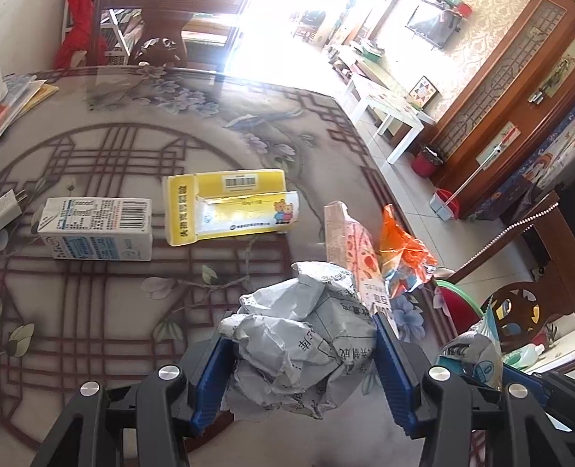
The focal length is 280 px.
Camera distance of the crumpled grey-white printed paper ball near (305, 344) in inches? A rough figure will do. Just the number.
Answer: 4
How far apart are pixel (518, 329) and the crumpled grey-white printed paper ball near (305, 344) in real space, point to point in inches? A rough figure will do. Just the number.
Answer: 28
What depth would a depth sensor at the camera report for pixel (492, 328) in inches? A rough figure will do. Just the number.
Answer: 4
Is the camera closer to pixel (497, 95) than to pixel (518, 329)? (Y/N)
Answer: N
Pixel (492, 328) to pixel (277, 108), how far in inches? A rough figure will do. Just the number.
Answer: 21
